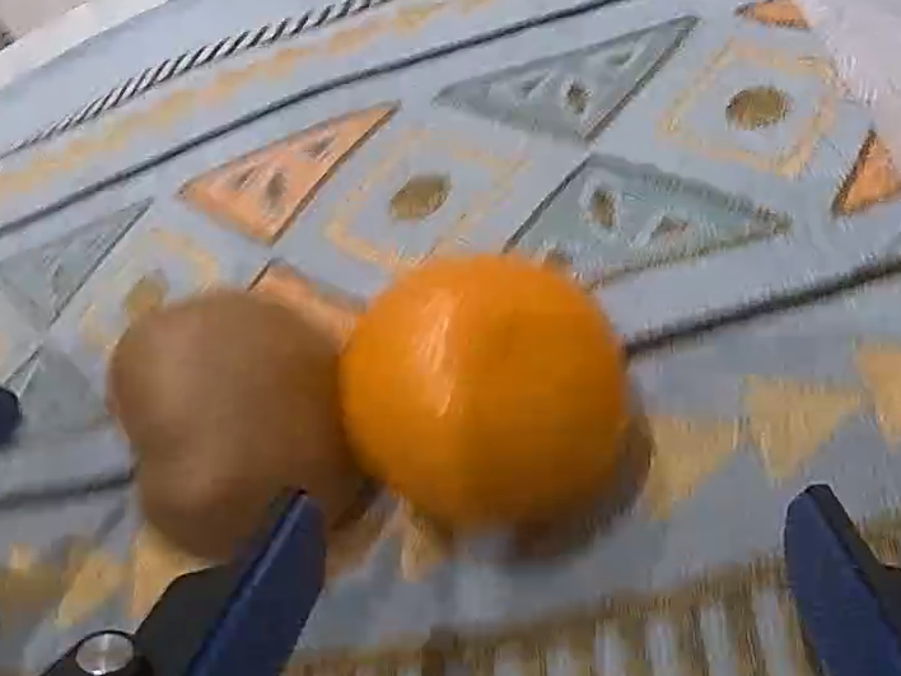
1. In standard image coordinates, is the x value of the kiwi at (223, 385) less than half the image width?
yes
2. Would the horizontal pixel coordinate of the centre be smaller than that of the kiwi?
no
